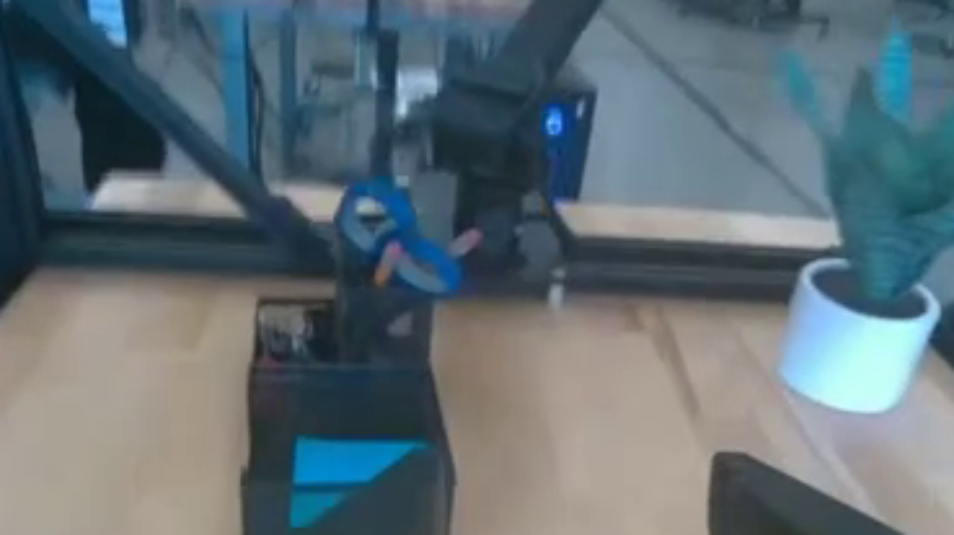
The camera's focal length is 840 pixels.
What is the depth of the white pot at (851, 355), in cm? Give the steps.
Real size ≈ 9.0 cm
Edges: (788, 318), (919, 360)
Size in pixels = √((919 − 788)² + (360 − 318)²) = 138 px
Depth = focal length × real size / size in pixels = 840 × 9.0 / 138 = 54.8 cm
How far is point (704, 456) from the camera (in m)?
0.533
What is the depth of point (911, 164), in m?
0.501
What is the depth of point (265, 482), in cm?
45.9
